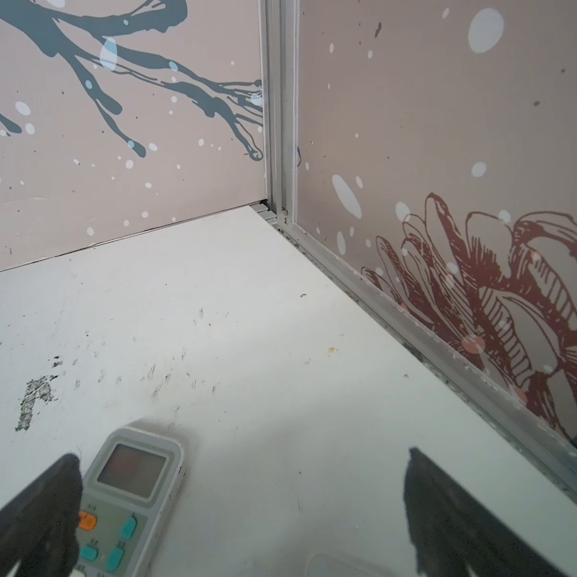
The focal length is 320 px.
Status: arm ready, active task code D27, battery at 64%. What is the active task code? The active task code is D27.
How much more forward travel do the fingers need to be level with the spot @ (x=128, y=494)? 5.2cm
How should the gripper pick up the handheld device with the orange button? Grip it gently by its long sides, keeping clear of the screen and buttons.
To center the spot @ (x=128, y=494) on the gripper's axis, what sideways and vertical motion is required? left by 6.4cm / down by 9.4cm
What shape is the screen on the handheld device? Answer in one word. Rectangular
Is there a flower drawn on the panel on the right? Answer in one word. Yes
